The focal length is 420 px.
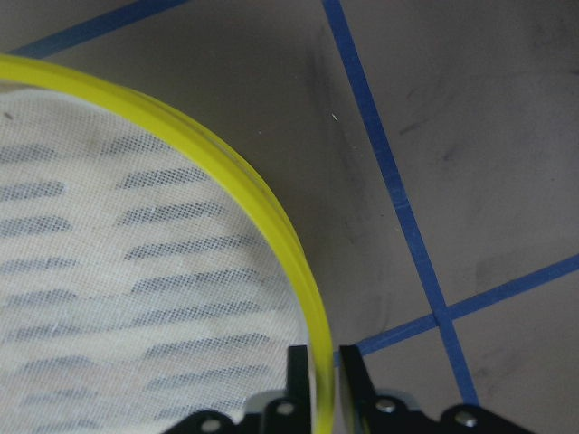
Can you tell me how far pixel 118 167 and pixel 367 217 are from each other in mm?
151

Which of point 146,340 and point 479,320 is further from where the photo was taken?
point 479,320

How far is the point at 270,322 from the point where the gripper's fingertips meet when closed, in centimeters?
2.7

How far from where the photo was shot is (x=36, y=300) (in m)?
0.167

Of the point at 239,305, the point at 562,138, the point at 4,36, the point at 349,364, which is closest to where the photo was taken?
the point at 349,364

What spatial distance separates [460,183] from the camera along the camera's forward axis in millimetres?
259

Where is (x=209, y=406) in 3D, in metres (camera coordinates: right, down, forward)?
(-0.035, 0.078, 0.169)

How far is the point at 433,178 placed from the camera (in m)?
0.257

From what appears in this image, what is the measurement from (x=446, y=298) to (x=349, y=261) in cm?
6.8

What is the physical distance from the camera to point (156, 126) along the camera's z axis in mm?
118

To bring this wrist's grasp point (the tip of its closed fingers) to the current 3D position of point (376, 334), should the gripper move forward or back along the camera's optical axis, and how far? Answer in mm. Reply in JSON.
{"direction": "forward", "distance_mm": 107}

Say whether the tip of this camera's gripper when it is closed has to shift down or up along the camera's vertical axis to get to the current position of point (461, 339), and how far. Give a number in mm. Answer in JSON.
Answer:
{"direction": "down", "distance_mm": 21}

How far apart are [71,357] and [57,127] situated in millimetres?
92

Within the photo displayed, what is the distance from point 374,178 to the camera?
0.255 meters

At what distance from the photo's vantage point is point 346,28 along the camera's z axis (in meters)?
0.244

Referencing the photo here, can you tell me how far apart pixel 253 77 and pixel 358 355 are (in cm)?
16.8

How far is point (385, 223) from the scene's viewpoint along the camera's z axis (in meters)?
0.259

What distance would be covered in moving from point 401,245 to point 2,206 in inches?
8.13

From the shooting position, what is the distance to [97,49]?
236 mm

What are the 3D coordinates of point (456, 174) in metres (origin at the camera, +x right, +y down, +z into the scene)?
(0.099, -0.025, 0.258)

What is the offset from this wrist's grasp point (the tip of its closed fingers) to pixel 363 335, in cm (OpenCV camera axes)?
(3.3, 1.7, 10.7)

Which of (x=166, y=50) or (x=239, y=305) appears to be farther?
(x=166, y=50)

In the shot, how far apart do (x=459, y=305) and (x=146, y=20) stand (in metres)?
0.255

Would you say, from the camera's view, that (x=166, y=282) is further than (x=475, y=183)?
No

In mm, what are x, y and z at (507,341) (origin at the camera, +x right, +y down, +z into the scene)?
(139, 83, 273)

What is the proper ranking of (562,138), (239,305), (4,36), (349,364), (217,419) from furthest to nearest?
(562,138)
(4,36)
(239,305)
(349,364)
(217,419)

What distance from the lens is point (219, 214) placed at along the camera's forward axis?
0.528 feet
